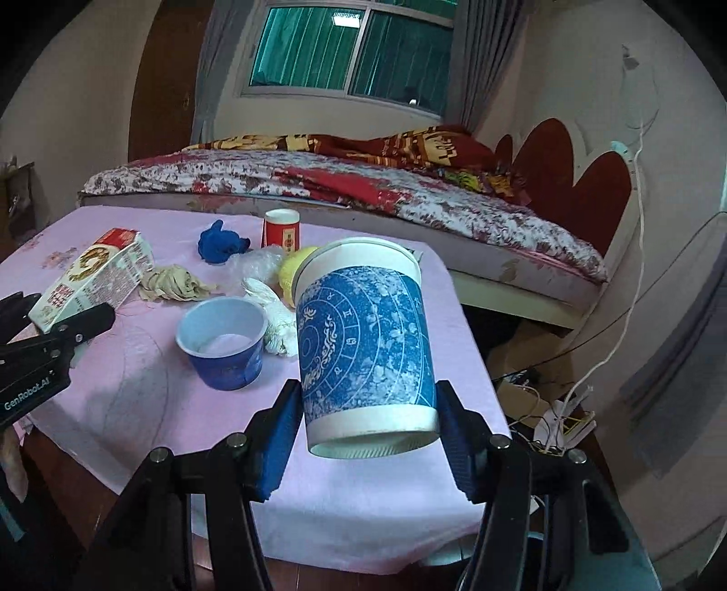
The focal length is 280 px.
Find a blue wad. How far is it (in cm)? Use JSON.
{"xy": [220, 242], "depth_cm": 37.3}
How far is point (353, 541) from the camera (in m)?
0.146
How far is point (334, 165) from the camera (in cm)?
89.8
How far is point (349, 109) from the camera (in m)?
1.610
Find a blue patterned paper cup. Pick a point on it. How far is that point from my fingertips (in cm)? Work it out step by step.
Where the fingertips would meet: at (368, 390), depth ≈ 12.9 cm
Blue patterned paper cup: at (364, 346), depth ≈ 9.0 cm
Ahead = object depth - fingertip depth = 9.0 - 12.9 = -3.9 cm
Right of the fingertips ≈ -0.2 cm
Down from the fingertips ≈ -2.6 cm
Distance = √(ahead² + right² + down²) = √((-3.9)² + (-0.2)² + (-2.6)²) = 4.7 cm
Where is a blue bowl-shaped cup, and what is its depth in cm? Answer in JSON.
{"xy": [221, 342], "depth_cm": 26.2}
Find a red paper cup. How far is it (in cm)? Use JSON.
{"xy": [281, 234], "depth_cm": 37.9}
